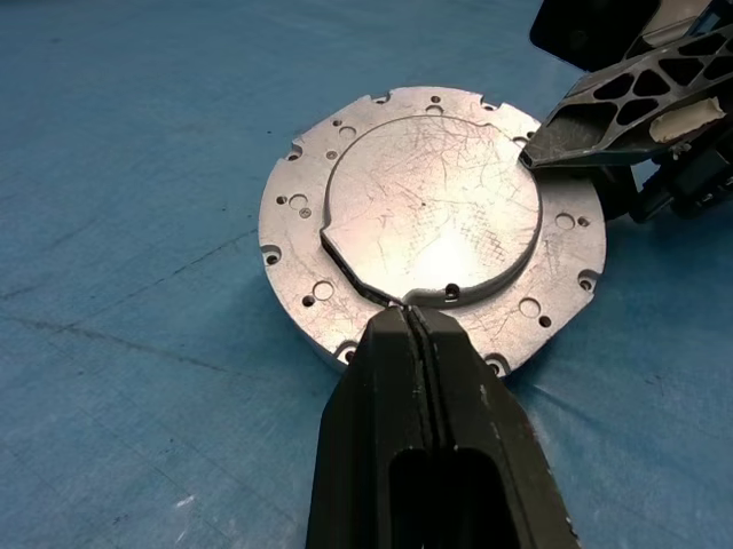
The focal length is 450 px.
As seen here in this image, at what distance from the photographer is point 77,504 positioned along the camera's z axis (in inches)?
3.84

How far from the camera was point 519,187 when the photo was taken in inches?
4.72

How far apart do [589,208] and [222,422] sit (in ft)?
0.363

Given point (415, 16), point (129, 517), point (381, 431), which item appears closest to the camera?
point (381, 431)

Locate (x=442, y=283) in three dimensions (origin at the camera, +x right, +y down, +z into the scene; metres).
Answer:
(0.018, 0.001, 0.106)

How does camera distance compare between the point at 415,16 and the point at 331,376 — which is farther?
the point at 415,16

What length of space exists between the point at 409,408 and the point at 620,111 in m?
0.103

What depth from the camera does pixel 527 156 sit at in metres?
0.123

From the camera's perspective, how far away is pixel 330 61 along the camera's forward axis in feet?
0.919

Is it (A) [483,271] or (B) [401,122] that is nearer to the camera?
(A) [483,271]

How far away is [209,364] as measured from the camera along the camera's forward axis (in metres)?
0.125

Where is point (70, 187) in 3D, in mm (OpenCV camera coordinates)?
(-118, -36, 176)

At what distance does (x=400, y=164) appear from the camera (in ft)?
0.409

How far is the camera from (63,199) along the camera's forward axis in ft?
0.557

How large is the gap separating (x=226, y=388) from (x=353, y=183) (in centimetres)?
6.5

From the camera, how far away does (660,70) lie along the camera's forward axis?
119mm

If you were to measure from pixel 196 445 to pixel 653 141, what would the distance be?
0.140 m

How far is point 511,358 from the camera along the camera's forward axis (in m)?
0.101

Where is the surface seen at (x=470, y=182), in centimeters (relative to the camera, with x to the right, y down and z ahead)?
(2.8, -2.6, 12.1)

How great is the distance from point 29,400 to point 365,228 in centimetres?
9.7

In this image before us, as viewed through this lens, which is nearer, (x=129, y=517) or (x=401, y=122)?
(x=129, y=517)

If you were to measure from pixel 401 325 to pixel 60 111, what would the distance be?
0.224 m

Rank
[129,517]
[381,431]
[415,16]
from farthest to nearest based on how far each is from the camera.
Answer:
[415,16]
[129,517]
[381,431]
